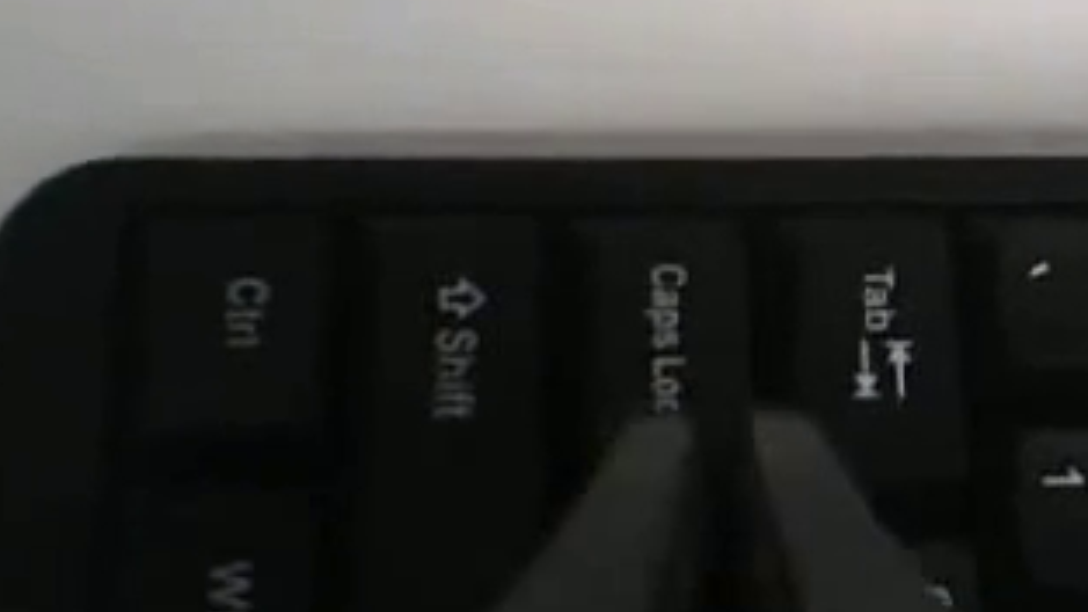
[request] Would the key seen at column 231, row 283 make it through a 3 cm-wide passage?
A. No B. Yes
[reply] B
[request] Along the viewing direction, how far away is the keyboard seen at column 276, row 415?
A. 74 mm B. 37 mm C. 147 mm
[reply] C
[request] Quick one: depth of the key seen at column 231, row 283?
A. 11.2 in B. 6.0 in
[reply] B
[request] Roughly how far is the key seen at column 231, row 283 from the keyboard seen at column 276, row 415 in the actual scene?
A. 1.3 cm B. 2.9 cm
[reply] A
